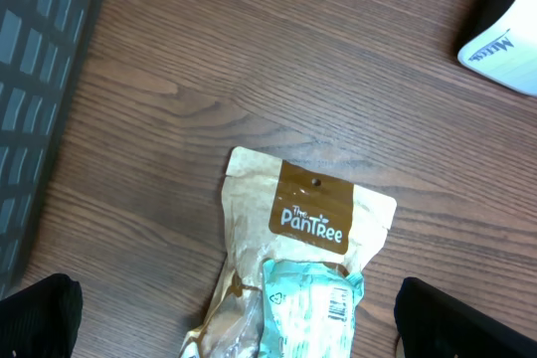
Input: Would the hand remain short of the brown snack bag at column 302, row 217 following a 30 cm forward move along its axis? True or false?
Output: false
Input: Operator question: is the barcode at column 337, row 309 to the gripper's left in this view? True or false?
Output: false
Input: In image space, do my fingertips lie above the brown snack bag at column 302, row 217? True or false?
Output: false
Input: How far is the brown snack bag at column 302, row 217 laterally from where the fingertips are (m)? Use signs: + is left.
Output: -0.057
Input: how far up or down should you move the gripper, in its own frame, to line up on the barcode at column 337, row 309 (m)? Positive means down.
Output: 0.117
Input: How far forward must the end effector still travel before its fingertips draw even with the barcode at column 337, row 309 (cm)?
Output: 9.9
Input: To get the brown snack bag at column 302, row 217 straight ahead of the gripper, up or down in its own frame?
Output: down
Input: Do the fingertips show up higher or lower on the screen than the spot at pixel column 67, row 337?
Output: higher
